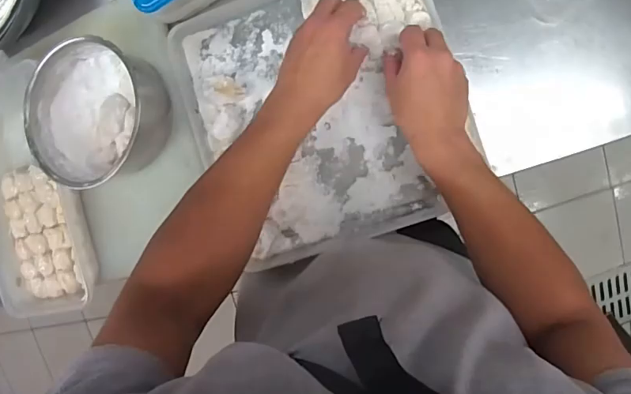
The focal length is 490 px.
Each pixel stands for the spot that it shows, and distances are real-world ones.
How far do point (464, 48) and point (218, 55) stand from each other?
28.6 cm

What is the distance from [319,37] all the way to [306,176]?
0.17 m

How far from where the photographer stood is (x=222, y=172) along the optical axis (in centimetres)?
40.9

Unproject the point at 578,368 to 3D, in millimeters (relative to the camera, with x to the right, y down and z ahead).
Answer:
(186, 127, 298)

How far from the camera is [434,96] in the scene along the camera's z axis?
0.43 meters

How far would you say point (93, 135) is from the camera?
1.734ft

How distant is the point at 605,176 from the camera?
1.27m

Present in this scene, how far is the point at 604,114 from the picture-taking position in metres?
0.51

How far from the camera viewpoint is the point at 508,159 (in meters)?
0.52

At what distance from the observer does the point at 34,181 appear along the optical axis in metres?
0.57

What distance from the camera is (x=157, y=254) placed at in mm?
373

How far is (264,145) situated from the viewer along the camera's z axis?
1.365 ft

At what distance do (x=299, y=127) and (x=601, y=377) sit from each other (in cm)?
31.9

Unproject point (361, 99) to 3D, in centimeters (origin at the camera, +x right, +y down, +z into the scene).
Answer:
(5.1, -10.8, 53.5)

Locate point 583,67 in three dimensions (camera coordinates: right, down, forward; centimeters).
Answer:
(31.8, -15.1, 50.3)
